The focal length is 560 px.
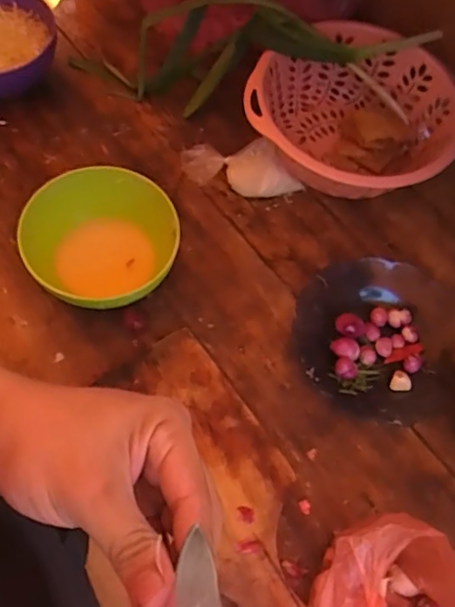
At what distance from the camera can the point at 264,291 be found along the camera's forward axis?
62.5 centimetres

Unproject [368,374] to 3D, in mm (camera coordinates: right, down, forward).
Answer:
(145, 73, 576)

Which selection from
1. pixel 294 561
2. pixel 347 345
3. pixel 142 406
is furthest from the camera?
pixel 347 345

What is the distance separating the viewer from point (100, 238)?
0.593 metres

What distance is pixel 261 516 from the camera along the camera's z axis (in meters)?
0.506

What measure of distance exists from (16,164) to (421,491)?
57.0cm

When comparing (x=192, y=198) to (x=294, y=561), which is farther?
(x=192, y=198)

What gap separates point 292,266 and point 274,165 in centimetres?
11.8

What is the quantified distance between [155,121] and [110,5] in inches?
9.15

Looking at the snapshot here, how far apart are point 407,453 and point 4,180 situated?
0.537 meters

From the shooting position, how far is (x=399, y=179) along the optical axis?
60.1cm

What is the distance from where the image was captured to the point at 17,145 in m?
0.671

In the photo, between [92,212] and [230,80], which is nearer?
[92,212]

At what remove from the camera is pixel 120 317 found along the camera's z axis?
23.05 inches

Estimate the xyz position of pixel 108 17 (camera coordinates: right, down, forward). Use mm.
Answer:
(-170, -408, 811)

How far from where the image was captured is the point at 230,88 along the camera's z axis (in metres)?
0.706

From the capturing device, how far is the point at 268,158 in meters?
0.640

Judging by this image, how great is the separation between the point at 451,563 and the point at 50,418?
266mm

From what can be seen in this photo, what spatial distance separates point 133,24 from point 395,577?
2.440 ft

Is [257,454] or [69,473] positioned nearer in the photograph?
[69,473]

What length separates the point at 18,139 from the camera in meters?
0.679

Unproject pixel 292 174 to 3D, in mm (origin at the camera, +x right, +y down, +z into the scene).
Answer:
(76, -151, 659)

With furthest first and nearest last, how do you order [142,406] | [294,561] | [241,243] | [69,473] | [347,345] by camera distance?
[241,243]
[347,345]
[294,561]
[142,406]
[69,473]
